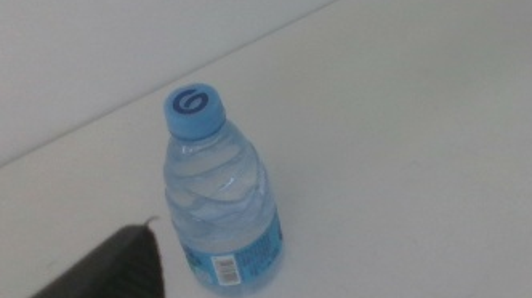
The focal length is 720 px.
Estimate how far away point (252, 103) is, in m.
0.642
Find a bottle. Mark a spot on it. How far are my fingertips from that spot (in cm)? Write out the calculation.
Where the fingertips would meet: pixel (389, 264), depth ~ 11.9 cm
Bottle: pixel (220, 191), depth ~ 42.4 cm
Forward = object depth - fingertip depth = 42.4 - 11.9 = 30.5 cm
Right of the fingertips ~ -8.9 cm
Down from the fingertips ~ 3.1 cm
Straight-line distance = sqrt(forward**2 + right**2 + down**2) = sqrt(30.5**2 + (-8.9)**2 + 3.1**2) = 31.9 cm
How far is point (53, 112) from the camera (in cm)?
60.7
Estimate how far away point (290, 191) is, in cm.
56.9
